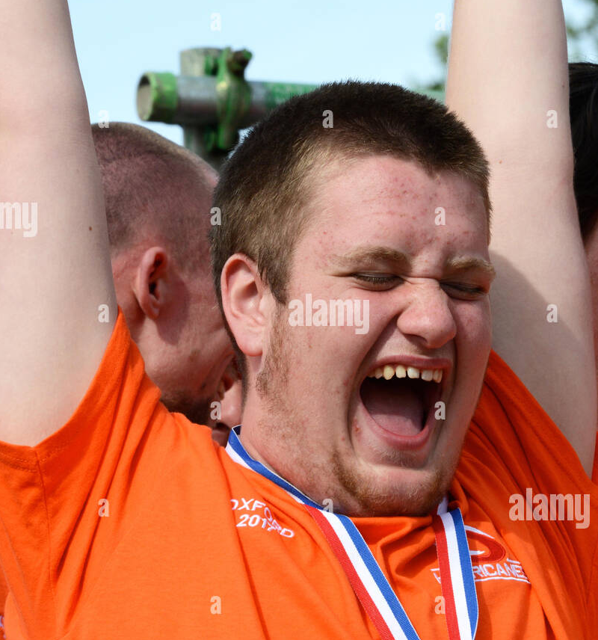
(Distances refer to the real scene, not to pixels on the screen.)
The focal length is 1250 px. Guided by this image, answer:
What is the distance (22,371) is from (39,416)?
7 cm

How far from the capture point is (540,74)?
2.33m

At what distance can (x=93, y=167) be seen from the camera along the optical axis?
6.21 ft

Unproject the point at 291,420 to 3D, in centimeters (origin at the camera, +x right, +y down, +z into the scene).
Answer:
(-1, 16, 193)

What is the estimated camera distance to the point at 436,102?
83.7 inches

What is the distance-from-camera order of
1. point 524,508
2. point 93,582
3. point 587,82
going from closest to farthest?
point 93,582 → point 524,508 → point 587,82

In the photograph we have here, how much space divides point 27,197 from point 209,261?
113cm

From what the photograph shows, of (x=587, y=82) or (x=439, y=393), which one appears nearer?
(x=439, y=393)

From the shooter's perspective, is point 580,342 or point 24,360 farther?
point 580,342

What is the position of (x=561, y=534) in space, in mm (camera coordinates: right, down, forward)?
(438, 358, 2074)

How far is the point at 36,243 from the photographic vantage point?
70.5 inches

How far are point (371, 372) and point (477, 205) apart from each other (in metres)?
0.31

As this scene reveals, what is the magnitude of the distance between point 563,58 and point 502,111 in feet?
0.54

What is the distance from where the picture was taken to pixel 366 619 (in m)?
1.74

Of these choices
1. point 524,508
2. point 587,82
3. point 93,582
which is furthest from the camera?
point 587,82

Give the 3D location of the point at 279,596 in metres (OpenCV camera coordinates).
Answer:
(-0.03, 0.38, 1.72)

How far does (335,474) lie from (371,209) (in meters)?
0.41

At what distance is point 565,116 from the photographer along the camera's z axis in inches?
92.3

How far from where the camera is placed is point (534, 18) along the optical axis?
2328 millimetres

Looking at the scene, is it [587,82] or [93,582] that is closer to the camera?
[93,582]

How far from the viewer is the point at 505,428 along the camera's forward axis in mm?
2182

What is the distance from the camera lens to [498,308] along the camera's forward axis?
2269 millimetres

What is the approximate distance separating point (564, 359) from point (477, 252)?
40 centimetres
